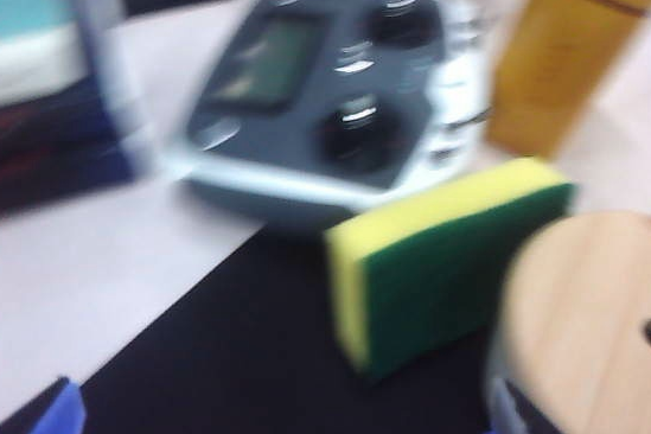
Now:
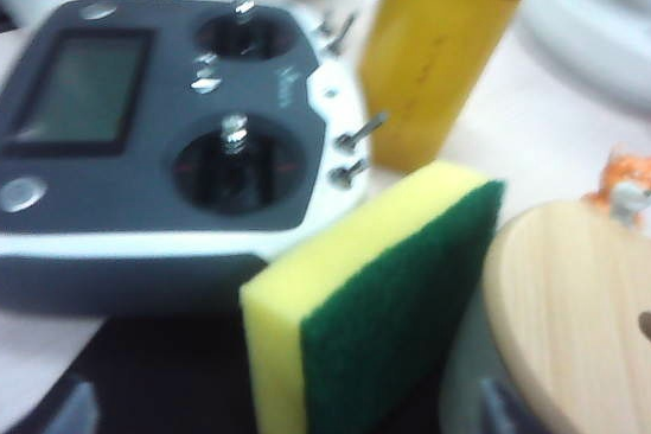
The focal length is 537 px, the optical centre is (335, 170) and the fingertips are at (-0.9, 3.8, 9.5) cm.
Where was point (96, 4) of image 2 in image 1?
out of view
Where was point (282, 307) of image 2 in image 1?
[351, 249]
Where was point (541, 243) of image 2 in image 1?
[577, 244]
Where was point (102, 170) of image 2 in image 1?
[268, 124]
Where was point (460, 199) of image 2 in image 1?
[530, 193]
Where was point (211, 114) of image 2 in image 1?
[353, 91]
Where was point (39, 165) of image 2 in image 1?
[230, 115]
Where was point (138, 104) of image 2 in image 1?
[304, 77]
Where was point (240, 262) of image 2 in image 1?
[338, 210]
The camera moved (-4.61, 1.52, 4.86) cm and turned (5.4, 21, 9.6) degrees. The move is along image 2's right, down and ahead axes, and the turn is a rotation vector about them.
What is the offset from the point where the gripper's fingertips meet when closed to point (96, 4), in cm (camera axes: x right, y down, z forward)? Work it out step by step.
Same point in image 1: out of view, so can't triangulate
Estimated depth ≈ 25.8 cm
Right of the camera = (x - centre x) · depth / focal length = (96 - 335) · 25.8 / 537 = -11.5 cm
Down from the camera = (y - centre y) · depth / focal length = (4 - 170) · 25.8 / 537 = -8.0 cm
From the fingertips = (right, down, depth) - fingertips = (-11.5, -8.0, 25.8) - (-0.9, 3.8, 9.5) = (-10.6, -11.8, 16.3) cm
Between the fingers? no
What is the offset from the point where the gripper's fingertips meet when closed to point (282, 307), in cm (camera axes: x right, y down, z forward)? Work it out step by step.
Same point in image 1: (351, 249)
Lens distortion: small
Without the rotation = (351, 249) rotated by (-5.4, -21, -9.6) degrees = (165, 321)
Shift in x = 165 - 282 = -117 px
Pixels from centre = 165 - 335 = -170 px
Depth = (focal length · move right - pixels from centre · move ahead) / shift = (537 · (-4.61) - (-170) · 4.86) / (-117) = (-2475.57 - (-826.2)) / (-117) = -1649.37 / (-117) = 14.1 cm
Right of the camera = (x - centre x) · depth / focal length = (282 - 335) · 14.1 / 537 = -1.4 cm
Down from the camera = (y - centre y) · depth / focal length = (307 - 170) · 14.1 / 537 = 3.6 cm
From the fingertips = (right, down, depth) - fingertips = (-1.4, 3.6, 14.1) - (-0.9, 3.8, 9.5) = (-0.5, -0.2, 4.6) cm
Between the fingers? no
